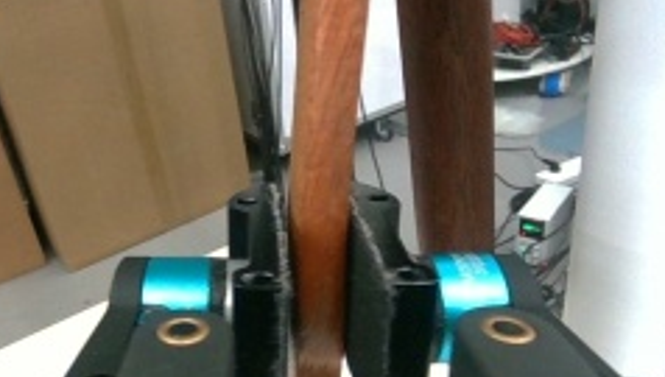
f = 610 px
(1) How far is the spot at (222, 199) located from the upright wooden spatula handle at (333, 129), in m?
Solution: 2.2 m
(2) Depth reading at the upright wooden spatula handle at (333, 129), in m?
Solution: 0.1 m
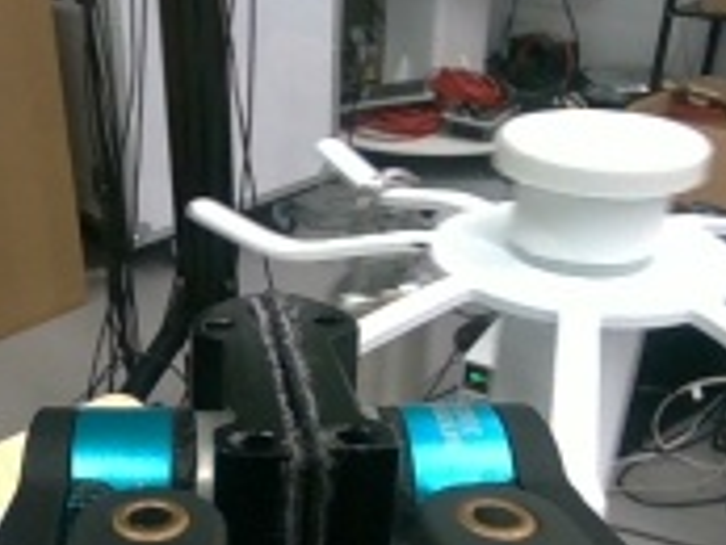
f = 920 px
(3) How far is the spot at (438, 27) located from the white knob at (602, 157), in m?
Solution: 3.1 m
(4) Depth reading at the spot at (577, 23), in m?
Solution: 3.5 m
